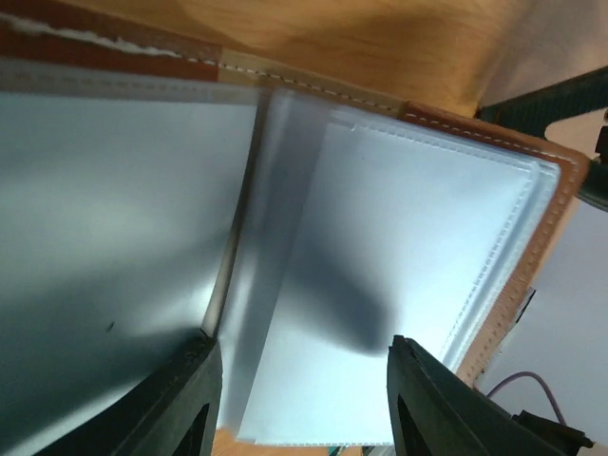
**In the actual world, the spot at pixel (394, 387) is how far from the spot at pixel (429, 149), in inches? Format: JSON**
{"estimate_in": 2.3}

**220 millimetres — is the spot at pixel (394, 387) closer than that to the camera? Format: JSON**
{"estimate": true}

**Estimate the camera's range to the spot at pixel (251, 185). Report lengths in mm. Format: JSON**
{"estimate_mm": 77}

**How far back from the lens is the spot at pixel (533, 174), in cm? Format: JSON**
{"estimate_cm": 8.7}

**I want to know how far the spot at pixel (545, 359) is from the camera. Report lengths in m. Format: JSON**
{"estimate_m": 0.679}

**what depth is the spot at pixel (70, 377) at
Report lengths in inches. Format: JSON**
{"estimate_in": 2.6}

